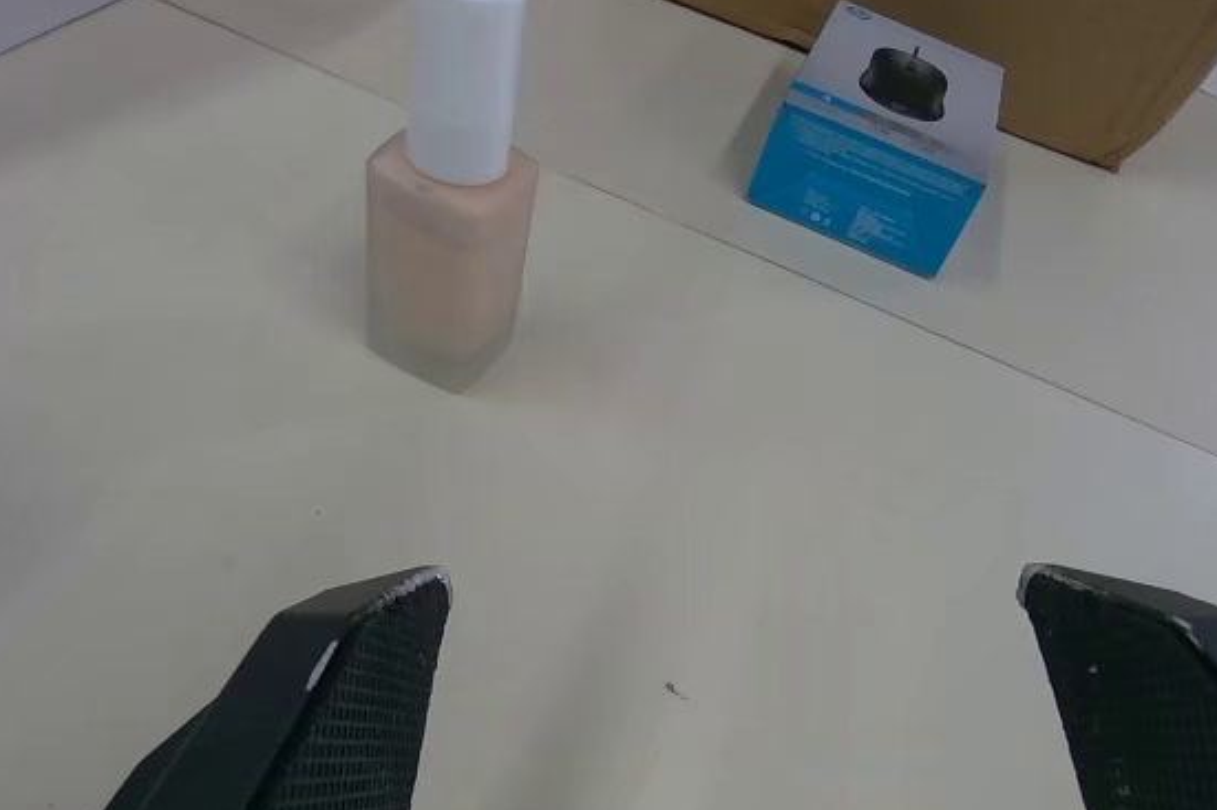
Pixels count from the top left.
Query: which way would the small blue box at [875, 162] have to go, left or right, to be in the middle of the frame horizontally?
1. left
2. right
Result: 1.
Query: For the small blue box at [875, 162] to reach the bottle at [449, 179], which depth direction relative to the camera is needed: farther or closer?
1. farther
2. closer
Result: 2.
Query: Horizontally, relative to the bottle at [449, 179], is the small blue box at [875, 162] left or right in the picture?
1. left
2. right
Result: 2.
Query: Is the width of the small blue box at [875, 162] small enough for fingers that open to 200 mm?
1. Yes
2. No
Result: 1.
